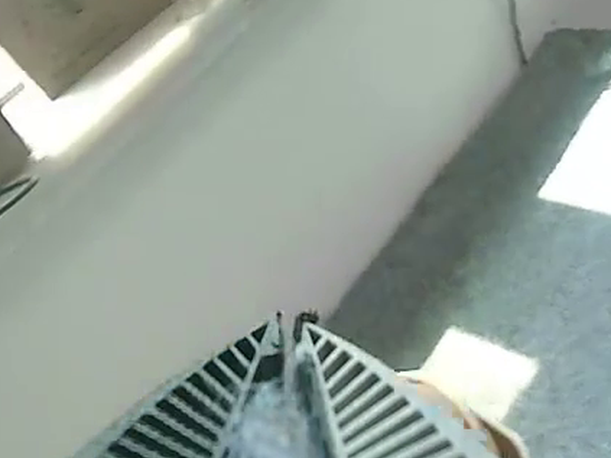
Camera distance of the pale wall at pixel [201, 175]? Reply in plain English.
Measured from the camera, the pale wall at pixel [201, 175] is 46.6cm away.
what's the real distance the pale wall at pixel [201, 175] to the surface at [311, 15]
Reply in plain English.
The Euclidean distance from the pale wall at pixel [201, 175] to the surface at [311, 15] measures 15.6cm.
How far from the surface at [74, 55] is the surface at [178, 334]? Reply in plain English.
The segment joining the surface at [178, 334] and the surface at [74, 55] has a length of 21.0cm.
